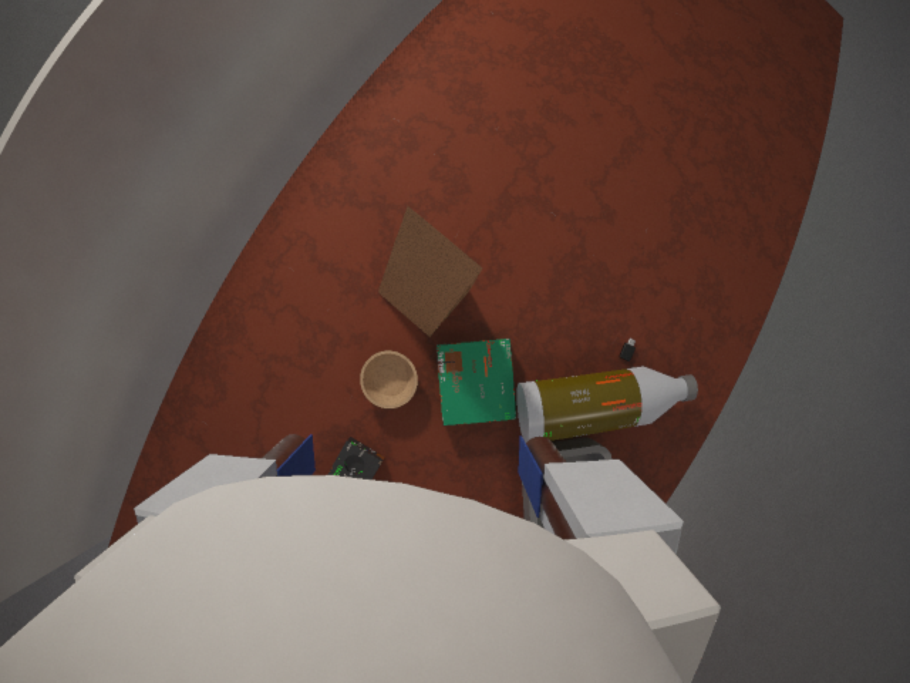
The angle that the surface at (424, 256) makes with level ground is 66°.
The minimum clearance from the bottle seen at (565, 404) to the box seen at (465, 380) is 0.005 metres.
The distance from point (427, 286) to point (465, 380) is 0.112 metres.
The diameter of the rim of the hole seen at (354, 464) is 0.023 metres.
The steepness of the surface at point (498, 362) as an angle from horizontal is 0°.
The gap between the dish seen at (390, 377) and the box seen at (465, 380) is 0.022 metres.
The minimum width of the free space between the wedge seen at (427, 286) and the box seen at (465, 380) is 0.011 metres.
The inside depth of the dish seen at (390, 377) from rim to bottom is 0.019 metres.
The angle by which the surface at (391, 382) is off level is 0°.
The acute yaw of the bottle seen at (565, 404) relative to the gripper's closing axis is 6°.
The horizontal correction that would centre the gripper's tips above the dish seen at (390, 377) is 0.047 metres.
